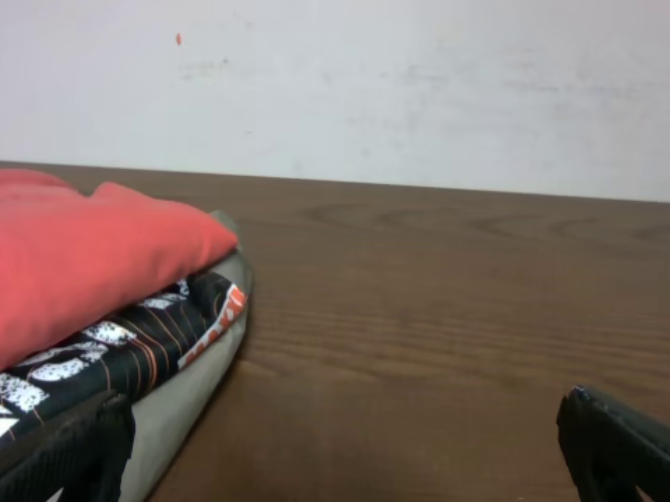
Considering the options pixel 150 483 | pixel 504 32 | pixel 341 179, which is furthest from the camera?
pixel 341 179

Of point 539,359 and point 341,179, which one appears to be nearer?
point 539,359

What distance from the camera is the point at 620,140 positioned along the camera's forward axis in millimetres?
563

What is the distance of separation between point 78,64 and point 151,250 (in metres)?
0.403

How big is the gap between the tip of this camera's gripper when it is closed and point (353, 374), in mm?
234

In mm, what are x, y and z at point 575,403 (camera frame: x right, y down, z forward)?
(49, 31, 89)

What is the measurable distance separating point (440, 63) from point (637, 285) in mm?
320

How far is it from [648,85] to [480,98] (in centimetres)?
20.0

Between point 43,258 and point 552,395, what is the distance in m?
0.333

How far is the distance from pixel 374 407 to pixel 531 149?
0.426m

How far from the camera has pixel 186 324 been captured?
0.927ft

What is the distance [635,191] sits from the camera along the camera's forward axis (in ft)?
1.967

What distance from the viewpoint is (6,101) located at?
0.591 metres

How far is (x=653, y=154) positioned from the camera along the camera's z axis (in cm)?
57.1

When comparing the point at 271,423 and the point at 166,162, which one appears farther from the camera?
the point at 166,162

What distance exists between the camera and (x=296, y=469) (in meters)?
0.259

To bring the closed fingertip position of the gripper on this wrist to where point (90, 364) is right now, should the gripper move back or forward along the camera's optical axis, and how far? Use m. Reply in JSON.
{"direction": "forward", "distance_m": 0.142}

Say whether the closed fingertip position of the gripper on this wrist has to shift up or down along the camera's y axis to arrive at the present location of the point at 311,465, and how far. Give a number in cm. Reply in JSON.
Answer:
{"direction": "down", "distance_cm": 9.0}

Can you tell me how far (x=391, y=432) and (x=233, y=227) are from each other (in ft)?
0.620

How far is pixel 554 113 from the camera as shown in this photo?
1.800 feet

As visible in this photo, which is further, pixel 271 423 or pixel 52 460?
pixel 271 423

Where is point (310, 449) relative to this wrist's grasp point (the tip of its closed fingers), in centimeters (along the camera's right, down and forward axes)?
(-1.6, 8.5, 17.5)

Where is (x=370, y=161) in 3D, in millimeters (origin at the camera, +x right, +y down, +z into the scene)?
(47, -118, 594)

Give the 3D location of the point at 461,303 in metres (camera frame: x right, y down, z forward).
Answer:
(0.112, 0.046, 0.398)

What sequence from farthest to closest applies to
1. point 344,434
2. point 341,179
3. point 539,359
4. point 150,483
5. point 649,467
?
point 341,179 → point 539,359 → point 344,434 → point 150,483 → point 649,467

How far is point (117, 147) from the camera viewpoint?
24.01 inches

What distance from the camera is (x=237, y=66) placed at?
0.541 m
